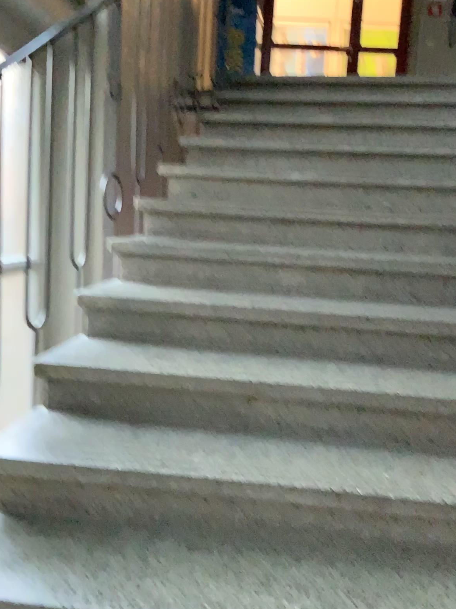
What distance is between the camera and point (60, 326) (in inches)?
93.5

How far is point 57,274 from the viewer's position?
7.92ft

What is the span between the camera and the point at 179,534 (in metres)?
1.53

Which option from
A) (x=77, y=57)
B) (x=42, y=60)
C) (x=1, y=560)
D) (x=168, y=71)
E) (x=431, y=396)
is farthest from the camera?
(x=168, y=71)

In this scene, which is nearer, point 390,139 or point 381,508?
point 381,508

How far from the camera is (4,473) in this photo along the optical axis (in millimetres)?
1575

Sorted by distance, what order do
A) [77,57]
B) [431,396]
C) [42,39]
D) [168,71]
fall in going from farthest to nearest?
[168,71]
[77,57]
[42,39]
[431,396]

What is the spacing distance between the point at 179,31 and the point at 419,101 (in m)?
1.50

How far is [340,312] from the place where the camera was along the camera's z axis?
2.11 metres

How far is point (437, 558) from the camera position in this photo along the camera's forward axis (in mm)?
1448

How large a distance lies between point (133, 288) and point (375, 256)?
3.00 ft

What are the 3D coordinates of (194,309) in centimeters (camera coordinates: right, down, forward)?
(-11, 2, 208)

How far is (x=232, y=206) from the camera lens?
284cm

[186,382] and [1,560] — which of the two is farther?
[186,382]

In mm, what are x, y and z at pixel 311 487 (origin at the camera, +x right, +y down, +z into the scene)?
(202, 441, 1496)

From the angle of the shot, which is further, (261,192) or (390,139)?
(390,139)

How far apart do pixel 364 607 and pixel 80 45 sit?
2.52 m

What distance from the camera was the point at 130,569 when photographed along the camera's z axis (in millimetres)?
1387

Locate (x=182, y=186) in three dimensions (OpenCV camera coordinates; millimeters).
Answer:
(-211, -554, 2946)

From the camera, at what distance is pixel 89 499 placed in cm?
156

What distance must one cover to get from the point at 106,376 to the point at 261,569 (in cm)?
72

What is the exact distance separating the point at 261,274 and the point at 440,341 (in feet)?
2.30

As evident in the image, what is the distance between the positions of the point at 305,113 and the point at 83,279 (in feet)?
6.07
